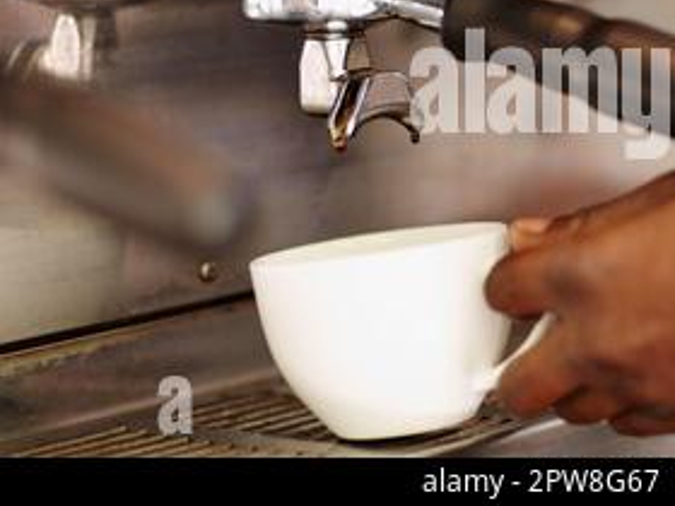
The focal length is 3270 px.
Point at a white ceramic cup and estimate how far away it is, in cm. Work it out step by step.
Location: (389, 328)
Endpoints: (263, 331), (543, 324)
Apparent size = sqrt((543 - 263)^2 + (331 - 324)^2) = 280 px
True size ≈ 9.6 cm
Distance = focal length * true size / apparent size = 3270 * 9.6 / 280 = 112.1 cm
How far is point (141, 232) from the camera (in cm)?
121.9
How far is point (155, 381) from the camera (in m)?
1.240
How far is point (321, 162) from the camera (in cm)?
129.3
